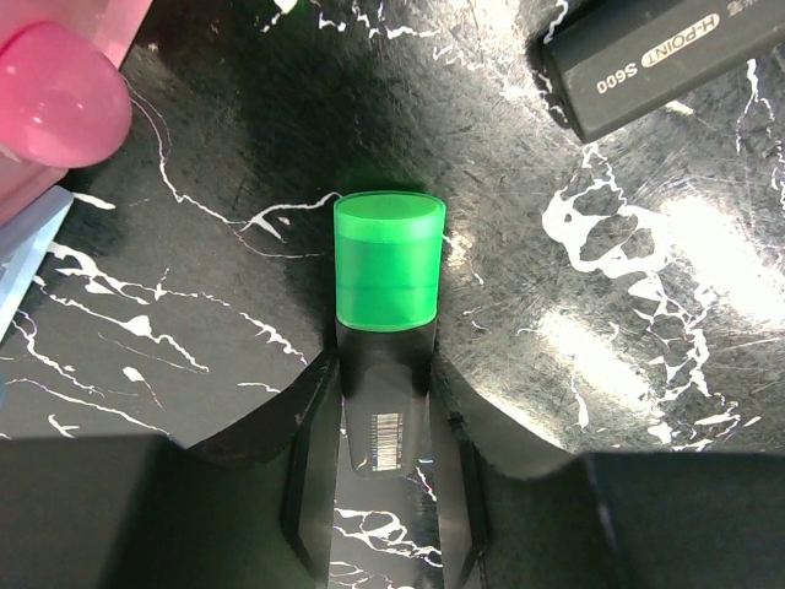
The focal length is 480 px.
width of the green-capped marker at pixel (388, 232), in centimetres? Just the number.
2.6
